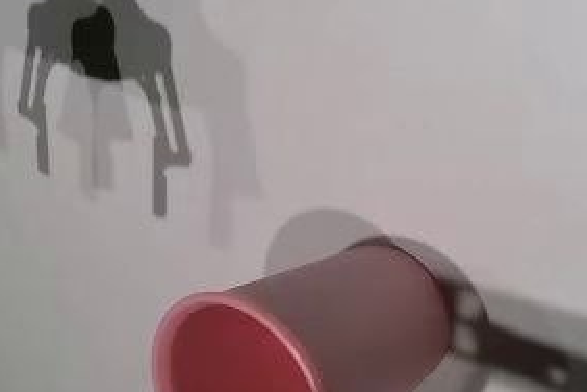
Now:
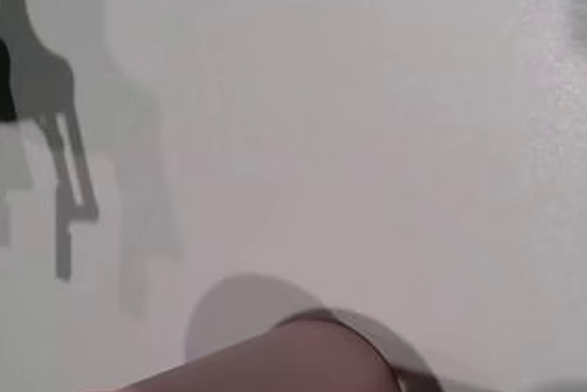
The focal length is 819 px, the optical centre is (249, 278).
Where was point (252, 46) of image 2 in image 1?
[325, 14]
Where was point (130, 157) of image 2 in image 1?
[219, 110]
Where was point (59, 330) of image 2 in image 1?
[155, 261]
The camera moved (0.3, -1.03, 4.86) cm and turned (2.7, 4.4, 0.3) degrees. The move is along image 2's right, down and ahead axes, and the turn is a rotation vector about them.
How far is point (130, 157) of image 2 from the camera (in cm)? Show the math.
Same point in image 1: (219, 110)
Lens distortion: small
Corrected for the turn = (219, 110) rotated by (-2.7, -4.4, -0.3) degrees = (155, 149)
Shift in x = 155 - 130 = 25 px
Pixels from centre = 155 - 249 = -94 px
Depth = (focal length * move right - pixels from centre * move ahead) / shift = (819 * 0.3 - (-94) * 4.86) / 25 = (245.7 - (-456.84)) / 25 = 702.54 / 25 = 28.1 cm
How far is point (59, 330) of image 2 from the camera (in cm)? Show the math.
Same point in image 1: (155, 261)
Lens distortion: small
Corrected for the turn = (155, 261) rotated by (-2.7, -4.4, -0.3) degrees = (91, 300)
Shift in x = 91 - 59 = 32 px
Pixels from centre = 91 - 249 = -158 px
Depth = (focal length * move right - pixels from centre * move ahead) / shift = (819 * 0.3 - (-158) * 4.86) / 32 = (245.7 - (-767.88)) / 32 = 1013.58 / 32 = 31.7 cm
